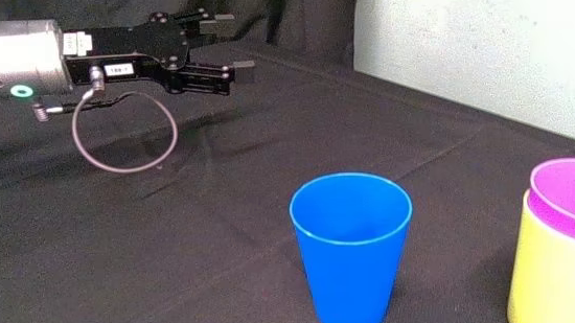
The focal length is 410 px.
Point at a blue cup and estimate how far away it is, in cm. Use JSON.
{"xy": [351, 256], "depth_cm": 19.8}
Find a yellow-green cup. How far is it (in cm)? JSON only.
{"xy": [558, 287], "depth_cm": 20.0}
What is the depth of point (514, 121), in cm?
47.1
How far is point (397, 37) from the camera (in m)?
0.889
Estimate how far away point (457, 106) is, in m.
0.515
